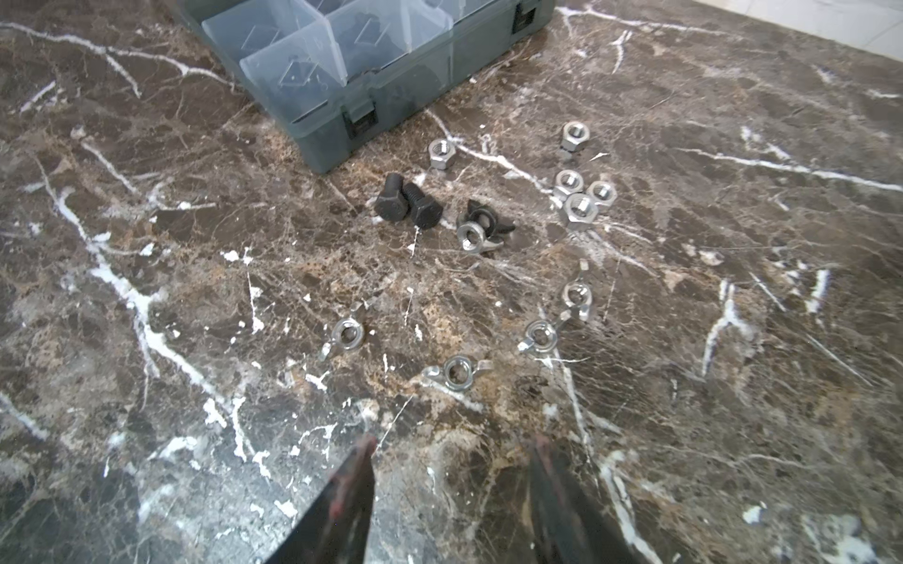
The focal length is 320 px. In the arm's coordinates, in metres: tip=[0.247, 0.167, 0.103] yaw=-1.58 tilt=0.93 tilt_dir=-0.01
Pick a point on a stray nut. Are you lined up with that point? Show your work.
Stray nut: pixel (578, 212)
Where the gripper would land, going straight down: (451, 454)
Error right in the image ≈ 0.095 m
Error up in the image ≈ 0.153 m
Image right, in the arm's axes = (cos(yaw), sin(yaw)) = (cos(-1.58), sin(-1.58)) = (-0.009, -1.000)
Image up, in the arm's axes = (-sin(yaw), cos(yaw)) = (1.000, -0.009)
Move = error right × image right + error up × image up = 0.095 × (-0.009, -1.000) + 0.153 × (1.000, -0.009) = (0.152, -0.096) m
Target = tip + move = (0.247, 0.167) + (0.152, -0.096) = (0.399, 0.071) m
Distance to move = √(0.152² + (-0.096)²) = 0.180 m
Lined up (within 0.02 m)? 0.180 ≥ 0.02, so no
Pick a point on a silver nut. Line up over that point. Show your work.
Silver nut: pixel (575, 132)
Where the gripper would land, going straight down: (451, 454)
Error right in the image ≈ 0.104 m
Error up in the image ≈ 0.228 m
Image right, in the arm's axes = (cos(yaw), sin(yaw)) = (cos(-1.58), sin(-1.58)) = (-0.009, -1.000)
Image up, in the arm's axes = (-sin(yaw), cos(yaw)) = (1.000, -0.009)
Move = error right × image right + error up × image up = 0.104 × (-0.009, -1.000) + 0.228 × (1.000, -0.009) = (0.227, -0.106) m
Target = tip + move = (0.247, 0.167) + (0.227, -0.106) = (0.474, 0.061) m
Distance to move = √(0.227² + (-0.106)²) = 0.251 m
Already lined up (within 0.02 m)? 0.251 ≥ 0.02, so no
